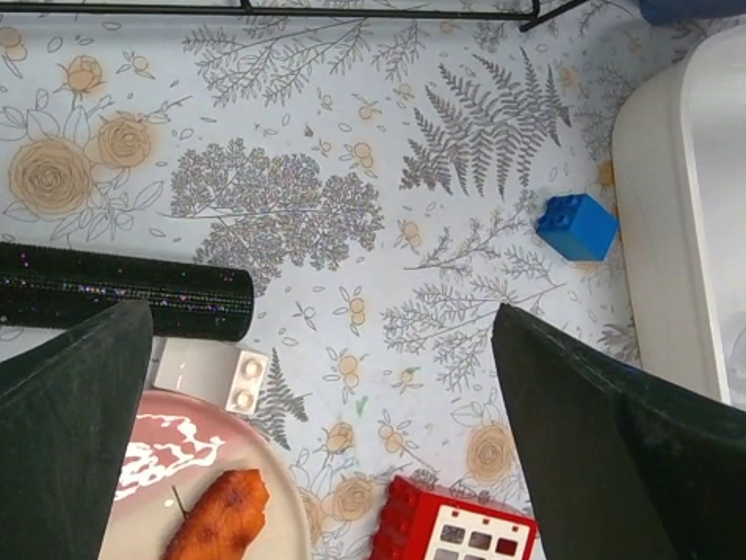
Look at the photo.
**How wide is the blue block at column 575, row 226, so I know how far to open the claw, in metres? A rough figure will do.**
0.05

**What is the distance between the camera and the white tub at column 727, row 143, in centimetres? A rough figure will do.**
52

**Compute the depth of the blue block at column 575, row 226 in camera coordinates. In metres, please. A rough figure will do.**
0.41

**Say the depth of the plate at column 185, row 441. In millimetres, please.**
327

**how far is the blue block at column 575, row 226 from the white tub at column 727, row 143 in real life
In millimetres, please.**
223

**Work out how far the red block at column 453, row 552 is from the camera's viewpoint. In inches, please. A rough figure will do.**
14

